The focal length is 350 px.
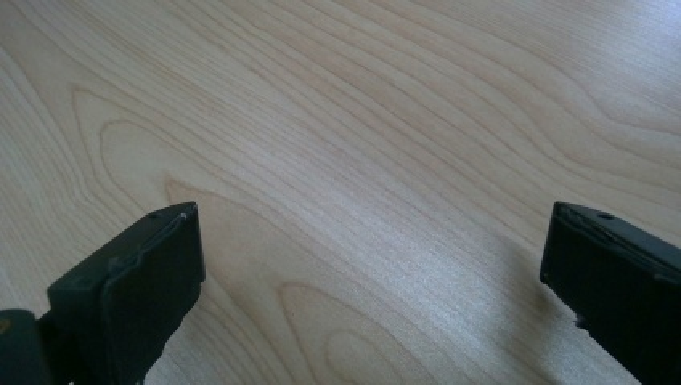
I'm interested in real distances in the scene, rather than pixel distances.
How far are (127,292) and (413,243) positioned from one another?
0.08 metres

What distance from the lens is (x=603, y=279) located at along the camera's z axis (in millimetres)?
66

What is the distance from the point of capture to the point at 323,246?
0.11 m

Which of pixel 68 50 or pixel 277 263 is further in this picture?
pixel 68 50

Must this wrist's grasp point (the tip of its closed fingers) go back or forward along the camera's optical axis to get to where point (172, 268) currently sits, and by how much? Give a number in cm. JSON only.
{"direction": "back", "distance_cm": 3.8}

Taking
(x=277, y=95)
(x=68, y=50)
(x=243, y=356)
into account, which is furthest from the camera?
(x=68, y=50)

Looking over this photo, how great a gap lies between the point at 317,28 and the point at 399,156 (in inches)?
3.00

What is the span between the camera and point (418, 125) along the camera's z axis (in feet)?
0.42

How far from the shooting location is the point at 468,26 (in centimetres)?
15.1

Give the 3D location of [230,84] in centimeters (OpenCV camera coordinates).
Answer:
(-4.5, -4.5, 14.4)

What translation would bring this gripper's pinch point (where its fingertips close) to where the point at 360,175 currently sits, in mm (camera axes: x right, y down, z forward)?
(-2, -12, 9)

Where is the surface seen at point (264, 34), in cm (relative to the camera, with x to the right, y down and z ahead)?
(-3.4, -7.1, 15.7)

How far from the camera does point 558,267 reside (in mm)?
78

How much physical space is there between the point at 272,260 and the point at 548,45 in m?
0.14

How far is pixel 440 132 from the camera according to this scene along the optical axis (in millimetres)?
127

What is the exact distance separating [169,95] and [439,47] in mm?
114

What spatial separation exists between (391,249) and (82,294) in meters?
0.08

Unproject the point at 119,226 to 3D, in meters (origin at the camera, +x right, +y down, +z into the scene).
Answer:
(-0.075, 0.012, 0.118)

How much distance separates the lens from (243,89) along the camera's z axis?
14.3cm

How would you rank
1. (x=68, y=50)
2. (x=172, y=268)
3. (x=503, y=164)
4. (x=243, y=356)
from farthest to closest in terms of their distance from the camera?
1. (x=68, y=50)
2. (x=503, y=164)
3. (x=243, y=356)
4. (x=172, y=268)

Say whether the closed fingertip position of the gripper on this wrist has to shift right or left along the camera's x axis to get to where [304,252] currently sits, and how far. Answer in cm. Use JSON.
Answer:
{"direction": "left", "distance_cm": 2.0}

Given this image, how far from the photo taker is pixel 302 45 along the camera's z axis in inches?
5.99

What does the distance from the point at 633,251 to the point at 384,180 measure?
7.1cm

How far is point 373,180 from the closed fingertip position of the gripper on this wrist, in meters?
0.01

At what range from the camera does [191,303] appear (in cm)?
8.3

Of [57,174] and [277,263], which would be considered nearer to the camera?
[277,263]

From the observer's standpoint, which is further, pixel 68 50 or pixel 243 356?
pixel 68 50
